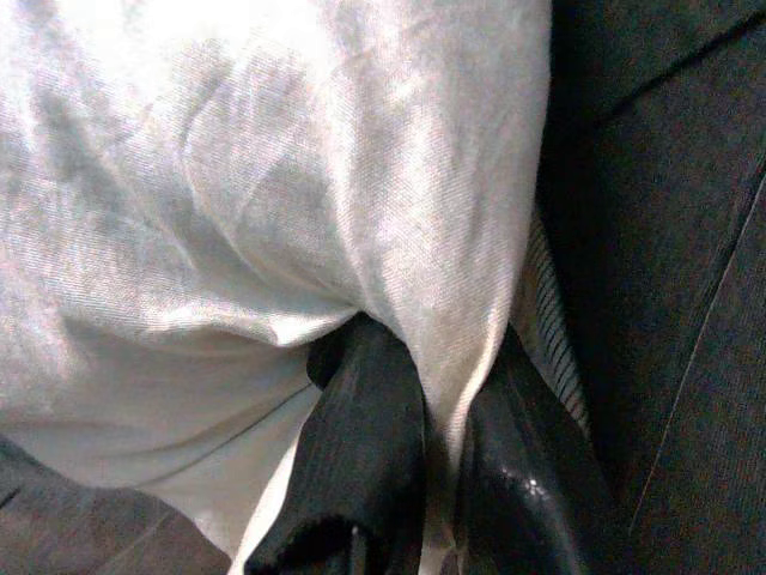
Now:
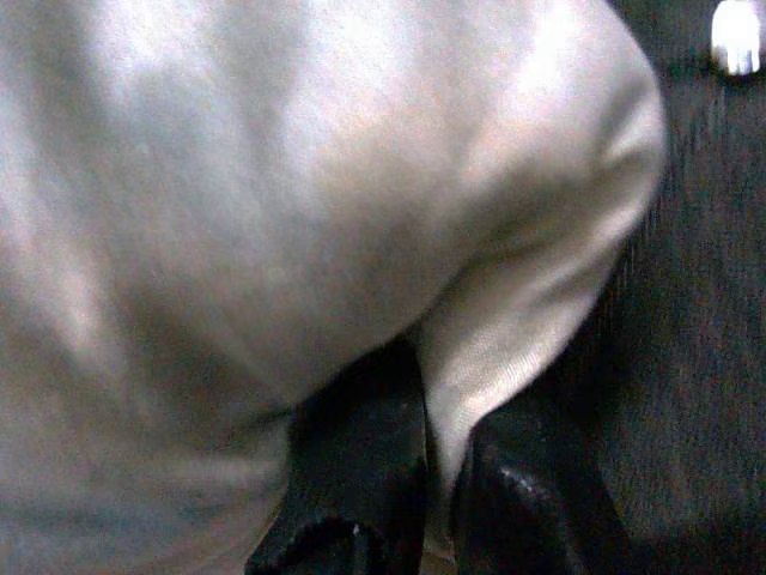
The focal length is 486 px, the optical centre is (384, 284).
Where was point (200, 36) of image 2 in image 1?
out of view
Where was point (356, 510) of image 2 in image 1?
on the gripper
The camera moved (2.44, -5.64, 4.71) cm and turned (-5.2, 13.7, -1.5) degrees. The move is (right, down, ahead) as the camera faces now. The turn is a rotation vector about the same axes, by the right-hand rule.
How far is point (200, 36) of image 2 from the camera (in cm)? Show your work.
Same point in image 1: out of view, so can't triangulate
Depth by eye ≈ 5.7 cm
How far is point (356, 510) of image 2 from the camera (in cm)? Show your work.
Same point in image 1: it moves with the camera, so can't triangulate
Depth by eye ≈ 5.6 cm
